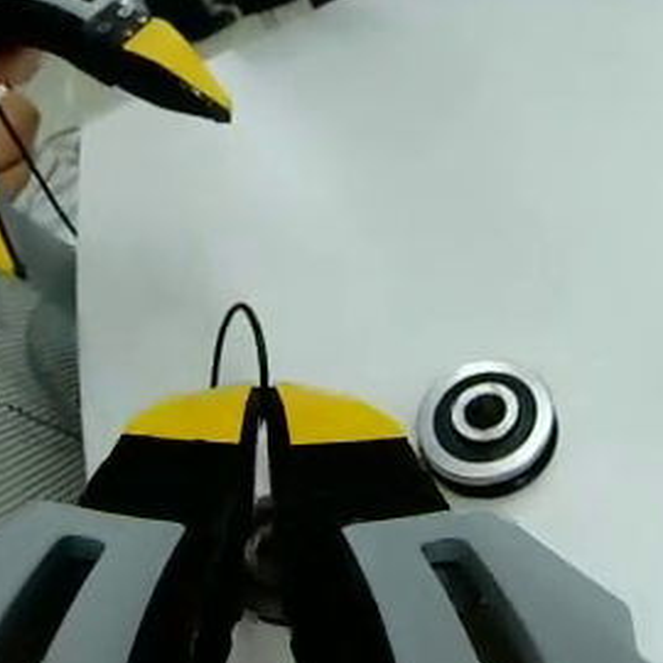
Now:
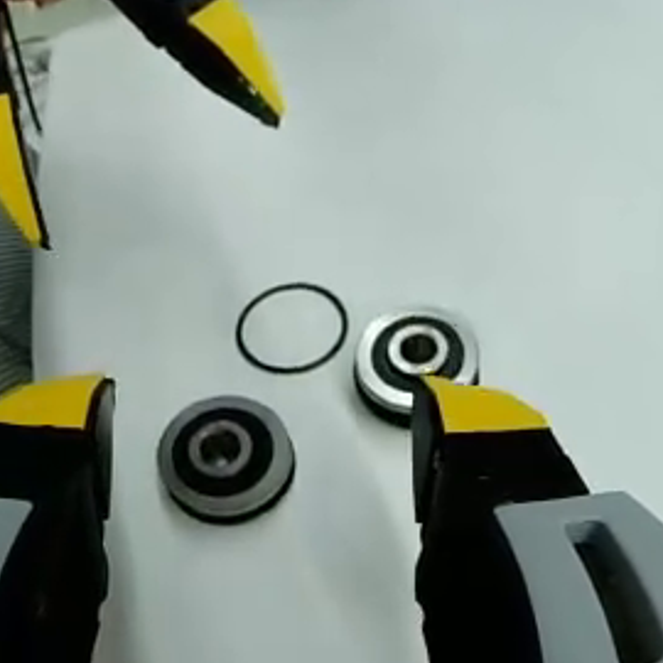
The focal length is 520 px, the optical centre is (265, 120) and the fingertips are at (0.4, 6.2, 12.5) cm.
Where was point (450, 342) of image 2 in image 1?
[520, 399]
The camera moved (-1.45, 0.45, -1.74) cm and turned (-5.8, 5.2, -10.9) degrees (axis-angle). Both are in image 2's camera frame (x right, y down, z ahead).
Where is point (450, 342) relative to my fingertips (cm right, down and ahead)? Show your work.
In image 1: (520, 399)
Lens distortion: too large to triangulate
Depth by eye ≈ 15.3 cm
Right of the camera ≈ 6.1 cm
Down from the camera ≈ 7.3 cm
From the fingertips = (right, down, depth) - fingertips = (6.1, 7.3, 15.3) - (0.4, 6.2, 12.5) = (5.7, 1.1, 2.8) cm
Between the fingers? no
